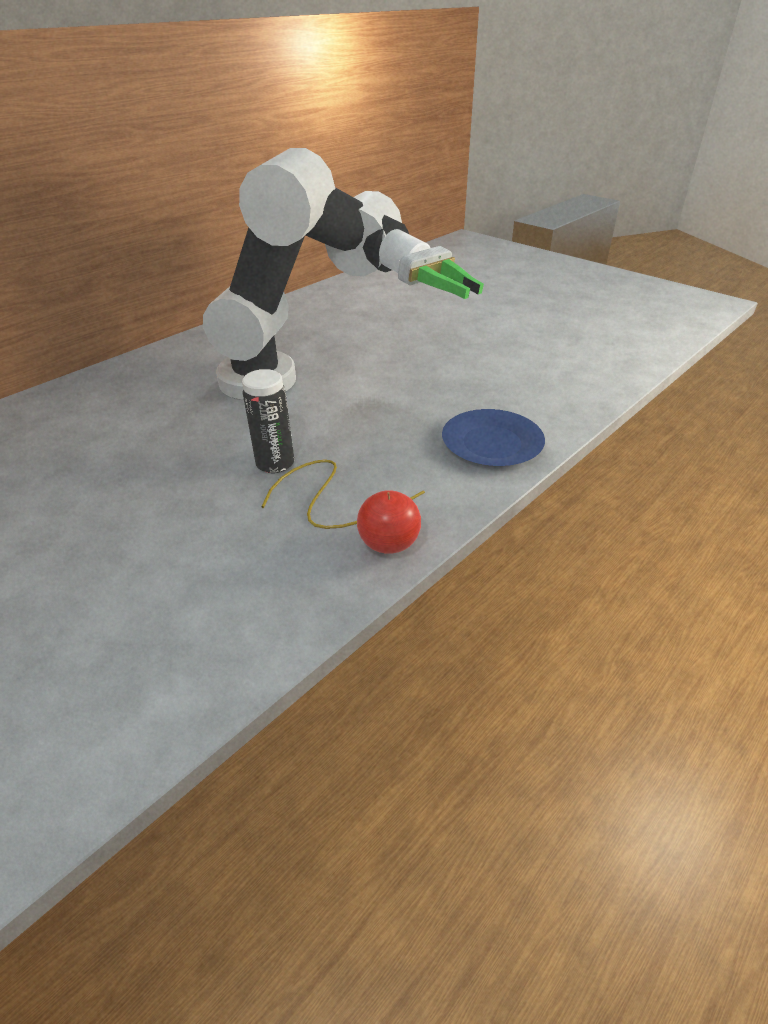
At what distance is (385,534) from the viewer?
2.484 feet

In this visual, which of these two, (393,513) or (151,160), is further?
(151,160)

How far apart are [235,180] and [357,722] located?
1.158 metres

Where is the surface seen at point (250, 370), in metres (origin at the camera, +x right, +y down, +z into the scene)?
(-0.239, -0.253, 1.098)

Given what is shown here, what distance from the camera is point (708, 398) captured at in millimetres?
2274

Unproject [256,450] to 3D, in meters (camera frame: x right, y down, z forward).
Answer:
(-0.191, -0.092, 0.917)

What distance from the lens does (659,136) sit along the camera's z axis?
342.3cm

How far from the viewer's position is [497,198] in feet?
10.990

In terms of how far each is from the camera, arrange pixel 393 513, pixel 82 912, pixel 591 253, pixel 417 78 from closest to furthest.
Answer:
pixel 393 513 → pixel 82 912 → pixel 417 78 → pixel 591 253

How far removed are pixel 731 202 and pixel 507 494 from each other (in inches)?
138.43

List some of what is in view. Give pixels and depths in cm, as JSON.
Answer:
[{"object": "plate", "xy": [493, 437], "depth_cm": 100.2}]

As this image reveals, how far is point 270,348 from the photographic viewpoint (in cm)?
109.5

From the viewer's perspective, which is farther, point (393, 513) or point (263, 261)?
point (263, 261)

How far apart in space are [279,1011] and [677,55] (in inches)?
165.60

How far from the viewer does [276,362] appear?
1127 millimetres

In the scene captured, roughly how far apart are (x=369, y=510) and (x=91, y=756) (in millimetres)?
397

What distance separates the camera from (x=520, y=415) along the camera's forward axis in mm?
1030

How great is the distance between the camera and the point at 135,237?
1174 mm
